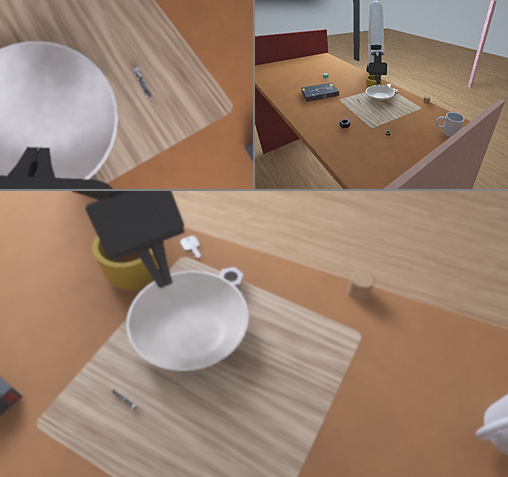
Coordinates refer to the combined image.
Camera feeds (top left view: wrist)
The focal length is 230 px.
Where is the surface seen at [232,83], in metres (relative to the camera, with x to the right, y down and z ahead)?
(0.111, -0.007, 0.309)

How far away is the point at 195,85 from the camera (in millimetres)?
295

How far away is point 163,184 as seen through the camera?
0.783ft

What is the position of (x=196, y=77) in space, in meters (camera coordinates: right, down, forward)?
(0.071, -0.014, 0.300)

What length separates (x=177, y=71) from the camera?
0.973 ft

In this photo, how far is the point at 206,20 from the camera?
1.105ft

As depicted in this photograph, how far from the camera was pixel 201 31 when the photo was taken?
32.8 centimetres

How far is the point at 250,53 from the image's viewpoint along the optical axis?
33.2cm

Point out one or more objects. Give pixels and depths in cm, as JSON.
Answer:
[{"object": "bowl", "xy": [35, 111], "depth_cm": 22.8}, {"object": "bolt", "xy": [141, 82], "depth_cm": 27.3}]

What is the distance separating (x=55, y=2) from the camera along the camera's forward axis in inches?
11.58

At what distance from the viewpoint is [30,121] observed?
8.73 inches
